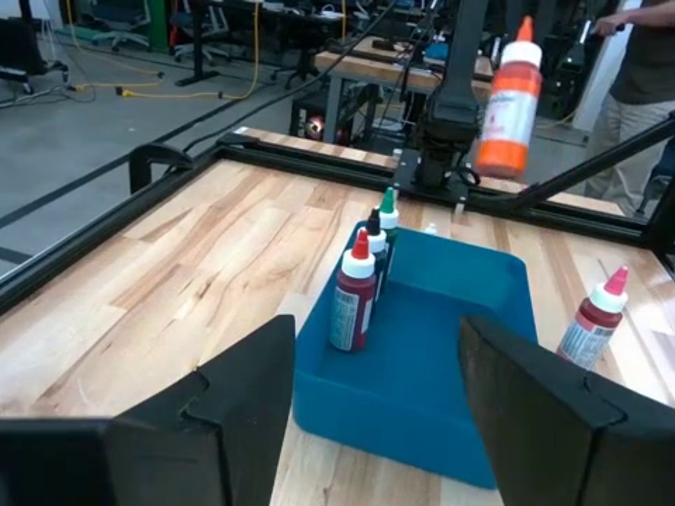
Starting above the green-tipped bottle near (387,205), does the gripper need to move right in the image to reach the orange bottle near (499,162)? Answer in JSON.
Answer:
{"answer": "yes"}
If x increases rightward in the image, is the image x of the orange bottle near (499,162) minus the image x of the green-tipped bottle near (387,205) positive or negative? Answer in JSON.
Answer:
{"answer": "positive"}
